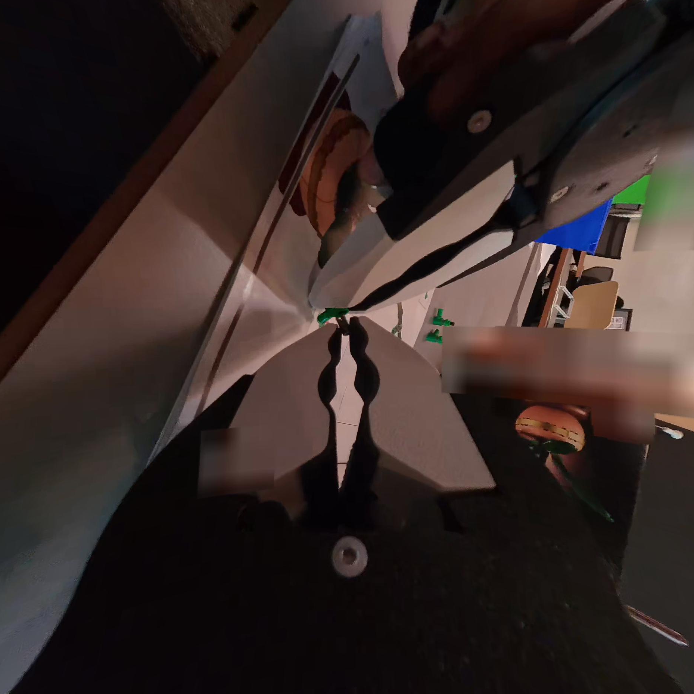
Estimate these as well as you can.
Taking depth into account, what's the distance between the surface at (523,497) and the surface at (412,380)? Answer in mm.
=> 41 mm
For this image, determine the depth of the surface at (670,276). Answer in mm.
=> Approximately 3545 mm.
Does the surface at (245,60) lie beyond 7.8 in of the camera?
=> No
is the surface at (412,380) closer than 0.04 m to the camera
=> No
